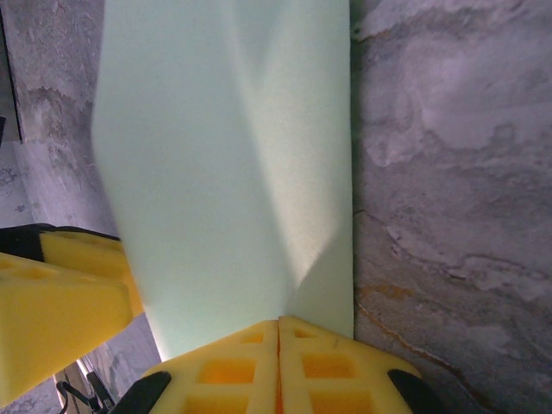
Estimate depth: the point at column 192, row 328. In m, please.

Roughly 0.142 meters.

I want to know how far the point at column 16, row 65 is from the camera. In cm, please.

Its depth is about 32.1 centimeters.

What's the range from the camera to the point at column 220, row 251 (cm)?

It's roughly 10.9 centimeters from the lens.

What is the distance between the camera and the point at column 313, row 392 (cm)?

I'd estimate 5.8 centimeters.

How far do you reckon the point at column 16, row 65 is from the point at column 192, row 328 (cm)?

Somewhere around 33.7 centimeters.

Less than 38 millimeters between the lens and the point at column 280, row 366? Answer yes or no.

No

